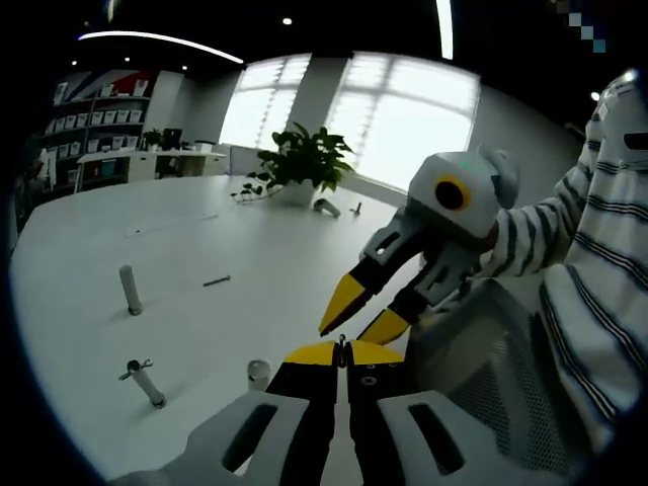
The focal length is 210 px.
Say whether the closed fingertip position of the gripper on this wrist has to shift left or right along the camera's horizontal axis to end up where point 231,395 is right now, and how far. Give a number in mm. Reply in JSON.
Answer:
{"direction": "left", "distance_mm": 111}

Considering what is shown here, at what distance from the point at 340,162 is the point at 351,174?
69.06 inches

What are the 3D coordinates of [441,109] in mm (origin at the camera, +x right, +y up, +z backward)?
(1187, 1592, -1899)

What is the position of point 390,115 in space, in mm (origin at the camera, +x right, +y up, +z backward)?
(608, 1563, -2155)

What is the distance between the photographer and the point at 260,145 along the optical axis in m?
3.014

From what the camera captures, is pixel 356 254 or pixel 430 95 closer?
pixel 356 254

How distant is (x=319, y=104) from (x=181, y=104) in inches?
146.28

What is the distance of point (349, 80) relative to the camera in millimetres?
2199

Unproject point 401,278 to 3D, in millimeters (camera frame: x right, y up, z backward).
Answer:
(160, -79, -533)

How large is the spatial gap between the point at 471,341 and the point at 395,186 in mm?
2333

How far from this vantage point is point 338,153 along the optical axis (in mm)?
854

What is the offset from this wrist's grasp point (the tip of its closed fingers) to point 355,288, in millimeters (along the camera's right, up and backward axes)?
(9, 29, -40)

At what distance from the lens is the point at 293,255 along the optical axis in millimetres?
478

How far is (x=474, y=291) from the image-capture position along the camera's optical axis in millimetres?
264

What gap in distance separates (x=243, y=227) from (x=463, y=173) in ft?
1.768

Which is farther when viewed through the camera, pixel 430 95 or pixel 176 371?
pixel 430 95

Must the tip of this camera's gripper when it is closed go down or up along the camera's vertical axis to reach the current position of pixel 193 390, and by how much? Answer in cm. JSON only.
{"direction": "down", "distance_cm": 8.4}

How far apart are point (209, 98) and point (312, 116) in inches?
122.45

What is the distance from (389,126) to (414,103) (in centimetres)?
43.7

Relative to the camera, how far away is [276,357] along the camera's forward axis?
0.740 feet

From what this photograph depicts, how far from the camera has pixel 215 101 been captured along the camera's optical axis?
127.02 inches

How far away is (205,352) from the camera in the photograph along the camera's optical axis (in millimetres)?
190

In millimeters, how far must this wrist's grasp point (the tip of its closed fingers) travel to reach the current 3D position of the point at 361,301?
46

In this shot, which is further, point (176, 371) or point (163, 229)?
point (163, 229)

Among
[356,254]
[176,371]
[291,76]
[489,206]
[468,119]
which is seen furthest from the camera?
[291,76]

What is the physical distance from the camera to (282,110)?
107.52 inches

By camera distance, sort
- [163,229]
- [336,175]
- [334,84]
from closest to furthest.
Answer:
1. [163,229]
2. [336,175]
3. [334,84]
